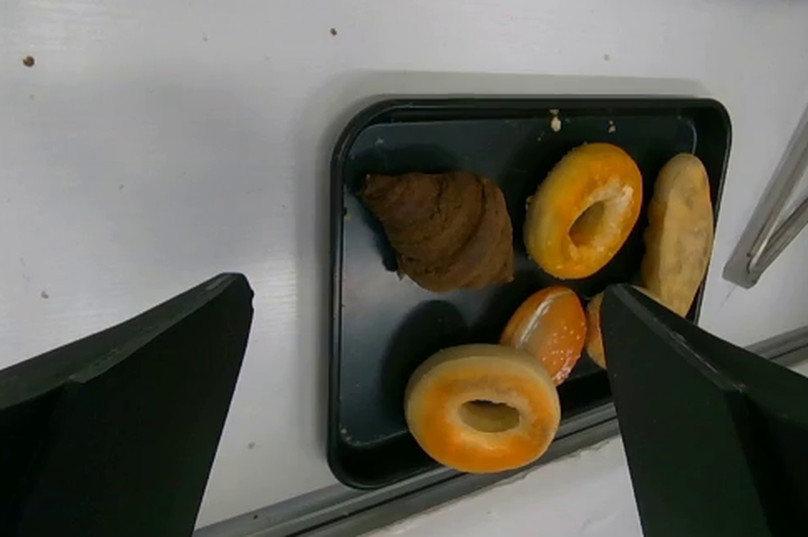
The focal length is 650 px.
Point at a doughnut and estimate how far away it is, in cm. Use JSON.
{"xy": [483, 413], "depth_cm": 40.8}
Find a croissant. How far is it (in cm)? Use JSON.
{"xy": [445, 221], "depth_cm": 36.2}
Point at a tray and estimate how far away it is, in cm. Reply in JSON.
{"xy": [390, 322], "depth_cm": 40.1}
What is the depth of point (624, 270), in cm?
51.3
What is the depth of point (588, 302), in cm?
49.6
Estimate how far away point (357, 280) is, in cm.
37.9
